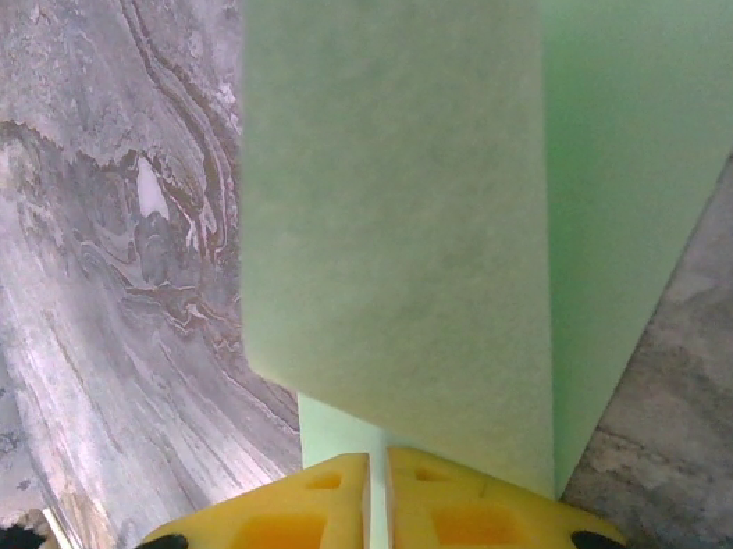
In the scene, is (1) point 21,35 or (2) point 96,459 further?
(2) point 96,459

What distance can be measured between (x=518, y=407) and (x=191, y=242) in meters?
0.100

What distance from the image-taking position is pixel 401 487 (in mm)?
75

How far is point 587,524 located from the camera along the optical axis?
65 millimetres

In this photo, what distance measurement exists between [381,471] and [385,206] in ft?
0.151

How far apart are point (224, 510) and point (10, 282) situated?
1.429 feet

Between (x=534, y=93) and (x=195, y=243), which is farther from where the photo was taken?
(x=195, y=243)

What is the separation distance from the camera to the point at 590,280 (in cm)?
6.1

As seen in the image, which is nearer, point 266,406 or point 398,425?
point 398,425

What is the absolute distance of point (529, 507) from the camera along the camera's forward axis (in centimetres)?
6.9

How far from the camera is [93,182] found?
19.5cm

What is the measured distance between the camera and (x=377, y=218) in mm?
74

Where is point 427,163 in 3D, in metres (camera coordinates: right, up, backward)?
(0.008, 0.014, -0.068)

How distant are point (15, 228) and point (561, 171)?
0.373m

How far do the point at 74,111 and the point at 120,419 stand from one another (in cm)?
13.7

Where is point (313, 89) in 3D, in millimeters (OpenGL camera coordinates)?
(-7, 26, -75)

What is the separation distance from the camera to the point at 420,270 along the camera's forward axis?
0.072m

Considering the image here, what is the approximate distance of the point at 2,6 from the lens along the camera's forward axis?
0.237 metres

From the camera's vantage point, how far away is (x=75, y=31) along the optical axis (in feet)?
0.566

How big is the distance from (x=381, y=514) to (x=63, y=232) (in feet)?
0.714

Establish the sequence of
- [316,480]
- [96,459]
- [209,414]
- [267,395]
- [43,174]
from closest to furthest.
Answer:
[316,480]
[267,395]
[209,414]
[43,174]
[96,459]

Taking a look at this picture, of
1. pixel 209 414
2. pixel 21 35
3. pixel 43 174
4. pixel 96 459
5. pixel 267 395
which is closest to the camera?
pixel 267 395

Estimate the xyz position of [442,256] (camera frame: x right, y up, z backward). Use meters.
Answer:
(0.010, 0.002, -0.070)
